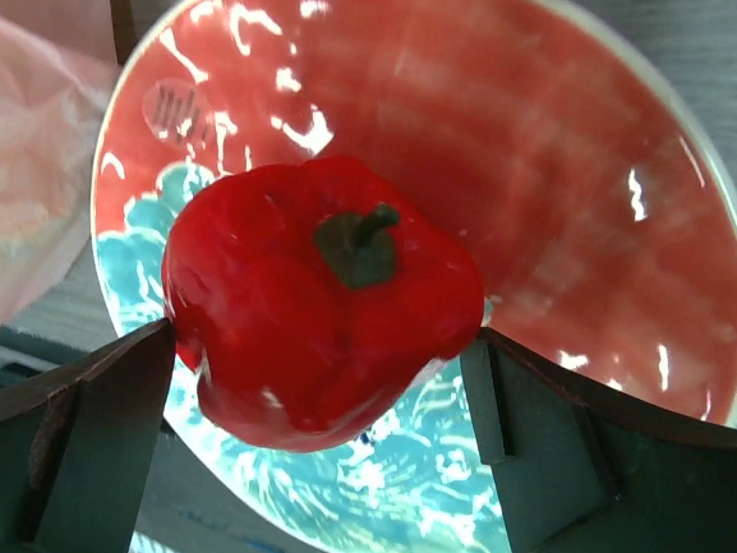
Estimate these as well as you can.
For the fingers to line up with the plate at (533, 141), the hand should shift 5 centimeters to the right.
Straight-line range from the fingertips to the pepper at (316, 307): 4 centimeters.
